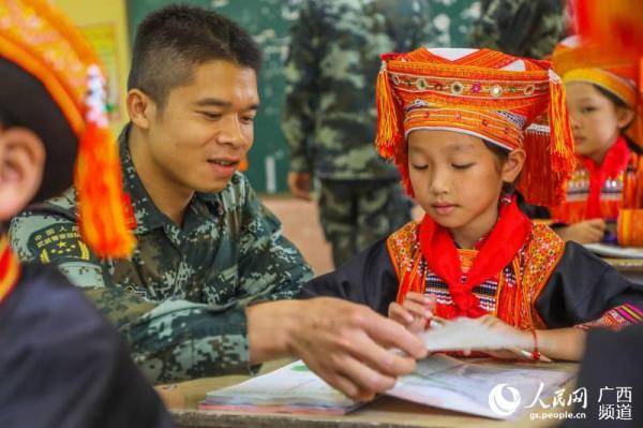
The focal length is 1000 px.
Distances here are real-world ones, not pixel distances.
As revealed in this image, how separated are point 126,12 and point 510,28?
272 cm

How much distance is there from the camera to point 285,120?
15.0 feet

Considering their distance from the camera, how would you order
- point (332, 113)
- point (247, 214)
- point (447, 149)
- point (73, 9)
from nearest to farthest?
1. point (447, 149)
2. point (247, 214)
3. point (332, 113)
4. point (73, 9)

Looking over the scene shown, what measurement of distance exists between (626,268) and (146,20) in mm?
1386

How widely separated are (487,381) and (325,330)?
1.08ft

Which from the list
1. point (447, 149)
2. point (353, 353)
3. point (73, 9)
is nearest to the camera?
point (353, 353)

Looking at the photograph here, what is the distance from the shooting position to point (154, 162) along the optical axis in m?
2.28

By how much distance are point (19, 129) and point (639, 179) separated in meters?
2.61

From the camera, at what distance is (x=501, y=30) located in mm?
4125

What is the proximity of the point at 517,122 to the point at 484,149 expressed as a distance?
0.10 metres

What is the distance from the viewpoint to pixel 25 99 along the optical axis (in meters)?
1.13

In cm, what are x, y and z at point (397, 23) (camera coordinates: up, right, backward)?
(83, 33, -433)

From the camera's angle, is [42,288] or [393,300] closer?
[42,288]

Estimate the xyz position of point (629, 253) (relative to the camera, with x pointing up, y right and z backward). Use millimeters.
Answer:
(-111, 861, -2795)

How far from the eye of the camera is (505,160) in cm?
215

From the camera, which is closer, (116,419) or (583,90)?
(116,419)

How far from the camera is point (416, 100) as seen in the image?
212cm

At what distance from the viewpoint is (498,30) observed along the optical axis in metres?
4.13

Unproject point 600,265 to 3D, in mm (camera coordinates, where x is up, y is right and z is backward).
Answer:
(-104, 563, -2018)

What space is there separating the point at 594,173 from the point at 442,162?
1.63 metres

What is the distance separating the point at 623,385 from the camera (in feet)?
3.28

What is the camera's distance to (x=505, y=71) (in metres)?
2.03

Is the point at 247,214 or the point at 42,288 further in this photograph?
the point at 247,214
